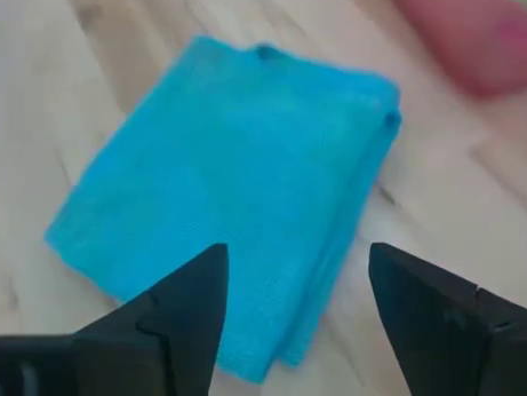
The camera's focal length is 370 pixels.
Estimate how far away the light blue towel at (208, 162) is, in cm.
19.8
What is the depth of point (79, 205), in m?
0.180
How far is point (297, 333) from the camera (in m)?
0.159
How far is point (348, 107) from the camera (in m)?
0.191
